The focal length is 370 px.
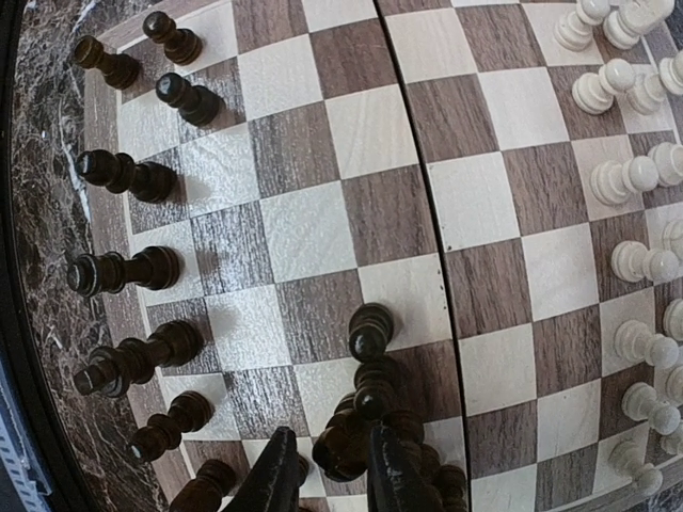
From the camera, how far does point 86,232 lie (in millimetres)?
171

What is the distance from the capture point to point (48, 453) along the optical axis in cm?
18.8

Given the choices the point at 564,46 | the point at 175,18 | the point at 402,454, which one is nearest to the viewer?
the point at 402,454

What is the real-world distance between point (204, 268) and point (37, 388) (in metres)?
0.185

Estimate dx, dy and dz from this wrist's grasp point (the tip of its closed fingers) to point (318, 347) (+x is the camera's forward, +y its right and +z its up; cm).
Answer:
(3.4, -0.5, 2.0)

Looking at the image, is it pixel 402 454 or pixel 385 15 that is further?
pixel 385 15

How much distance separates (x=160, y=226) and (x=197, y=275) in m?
0.026

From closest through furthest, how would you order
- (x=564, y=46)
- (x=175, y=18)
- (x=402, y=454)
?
(x=402, y=454) → (x=564, y=46) → (x=175, y=18)

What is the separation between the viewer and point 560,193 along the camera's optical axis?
0.368ft

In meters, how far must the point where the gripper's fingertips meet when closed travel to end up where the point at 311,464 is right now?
0.048

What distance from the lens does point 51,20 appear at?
0.576 ft

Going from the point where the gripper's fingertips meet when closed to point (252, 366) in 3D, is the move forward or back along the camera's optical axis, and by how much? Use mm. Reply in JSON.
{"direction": "forward", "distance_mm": 39}

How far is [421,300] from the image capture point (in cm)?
12.1

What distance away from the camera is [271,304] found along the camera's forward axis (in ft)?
0.426

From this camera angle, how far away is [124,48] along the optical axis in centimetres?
13.7

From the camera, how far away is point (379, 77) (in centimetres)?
12.0

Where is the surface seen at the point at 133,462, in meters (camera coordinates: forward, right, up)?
(0.174, -0.118, -0.123)

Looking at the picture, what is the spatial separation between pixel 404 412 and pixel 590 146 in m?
0.121

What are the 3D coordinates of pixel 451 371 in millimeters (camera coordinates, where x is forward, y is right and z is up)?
(120, 42, -41)

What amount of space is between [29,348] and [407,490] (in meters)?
0.252

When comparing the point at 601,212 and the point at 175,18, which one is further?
the point at 175,18

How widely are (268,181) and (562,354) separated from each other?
0.126 metres

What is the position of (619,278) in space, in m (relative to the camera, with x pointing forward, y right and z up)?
(0.108, 0.108, -0.008)

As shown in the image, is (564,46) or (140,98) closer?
(564,46)

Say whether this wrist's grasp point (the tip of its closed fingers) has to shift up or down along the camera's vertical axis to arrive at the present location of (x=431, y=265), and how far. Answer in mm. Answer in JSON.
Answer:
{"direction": "up", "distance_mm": 49}

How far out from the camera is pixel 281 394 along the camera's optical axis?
13.1cm
